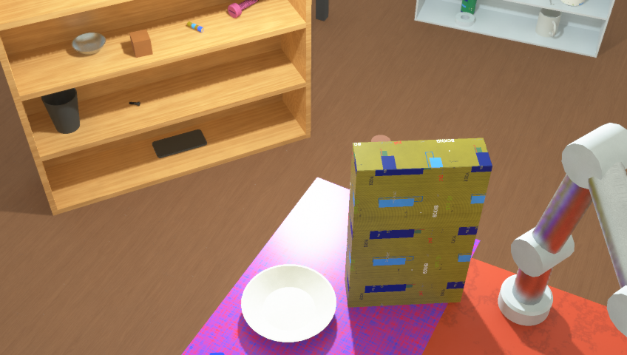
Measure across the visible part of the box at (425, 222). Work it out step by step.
Actual size: about 18.8 cm
Edge pixels: (347, 225), (479, 220)
Apparent size = sqrt((479 - 347)^2 + (225 - 220)^2) = 132 px
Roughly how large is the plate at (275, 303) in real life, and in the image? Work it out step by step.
Actual size: about 14.9 cm
Edge pixels: (241, 303), (336, 303)
Apparent size = 336 - 241 = 95 px
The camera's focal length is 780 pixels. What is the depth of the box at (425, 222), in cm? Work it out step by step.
Depth = focal length * actual size / apparent size = 780 * 18.8 / 132 = 111.1 cm
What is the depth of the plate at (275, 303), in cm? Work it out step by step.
Depth = focal length * actual size / apparent size = 780 * 14.9 / 95 = 122.3 cm
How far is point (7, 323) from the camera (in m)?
1.94
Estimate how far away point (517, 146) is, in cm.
241.7
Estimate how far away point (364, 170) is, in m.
1.02
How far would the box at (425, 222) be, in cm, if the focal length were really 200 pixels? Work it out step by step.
Depth = focal length * actual size / apparent size = 200 * 18.8 / 132 = 28.5 cm
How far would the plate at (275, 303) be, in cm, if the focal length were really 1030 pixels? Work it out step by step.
Depth = focal length * actual size / apparent size = 1030 * 14.9 / 95 = 161.5 cm
